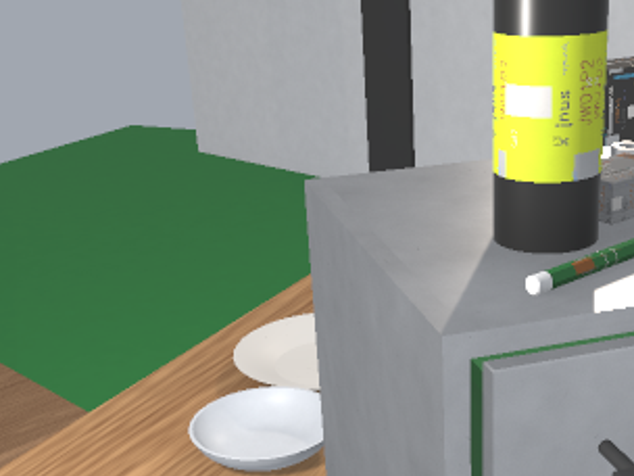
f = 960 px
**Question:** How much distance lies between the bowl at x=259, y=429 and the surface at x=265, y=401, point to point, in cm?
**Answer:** Approximately 2.8 centimetres

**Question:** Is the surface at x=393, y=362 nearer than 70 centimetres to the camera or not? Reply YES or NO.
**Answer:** YES

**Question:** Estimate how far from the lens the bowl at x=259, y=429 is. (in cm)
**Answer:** Approximately 85.5 centimetres

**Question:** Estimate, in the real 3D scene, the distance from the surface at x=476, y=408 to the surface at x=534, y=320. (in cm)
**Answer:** Approximately 5.4 centimetres

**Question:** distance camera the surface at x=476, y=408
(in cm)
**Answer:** Approximately 45.1 centimetres

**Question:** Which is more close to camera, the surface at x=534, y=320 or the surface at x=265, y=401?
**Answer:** The surface at x=534, y=320

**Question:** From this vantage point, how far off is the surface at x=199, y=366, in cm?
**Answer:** Approximately 100.1 centimetres

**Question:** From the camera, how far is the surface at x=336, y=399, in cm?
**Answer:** Approximately 68.4 centimetres

